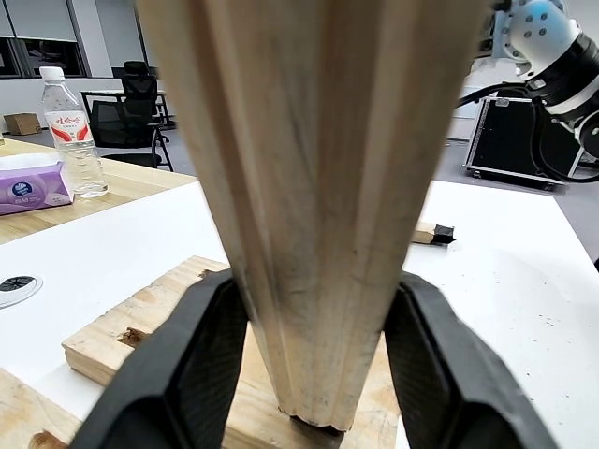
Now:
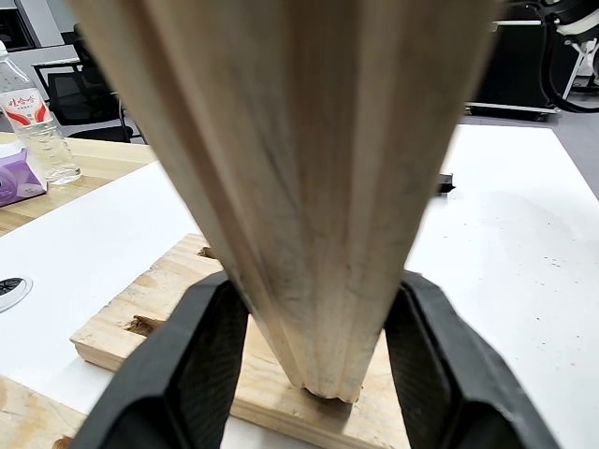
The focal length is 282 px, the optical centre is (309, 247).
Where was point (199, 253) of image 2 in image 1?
[200, 274]
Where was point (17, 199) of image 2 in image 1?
[43, 206]
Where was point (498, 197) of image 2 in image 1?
[497, 254]
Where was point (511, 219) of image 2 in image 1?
[508, 275]
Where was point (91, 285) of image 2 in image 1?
[96, 292]
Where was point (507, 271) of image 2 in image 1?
[501, 325]
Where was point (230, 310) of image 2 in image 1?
on the gripper
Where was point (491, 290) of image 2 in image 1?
hidden
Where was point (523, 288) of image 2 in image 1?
[515, 343]
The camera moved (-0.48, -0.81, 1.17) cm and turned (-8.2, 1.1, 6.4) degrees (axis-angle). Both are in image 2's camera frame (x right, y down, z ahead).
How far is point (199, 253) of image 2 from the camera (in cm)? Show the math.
Same point in image 1: (200, 274)
Lens distortion: small
Without the rotation = (200, 274) rotated by (8.2, -1.1, -6.4) degrees = (196, 246)
Shift in y = 246 - 253 = -7 px, too small to triangulate
Depth by eye ~ 23.8 cm
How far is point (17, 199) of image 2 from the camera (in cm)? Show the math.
Same point in image 1: (43, 206)
Lens distortion: small
Without the rotation = (43, 206) rotated by (8.2, -1.1, -6.4) degrees = (21, 195)
Shift in x = 21 - 17 = 4 px, too small to triangulate
Depth by eye ~ 42.2 cm
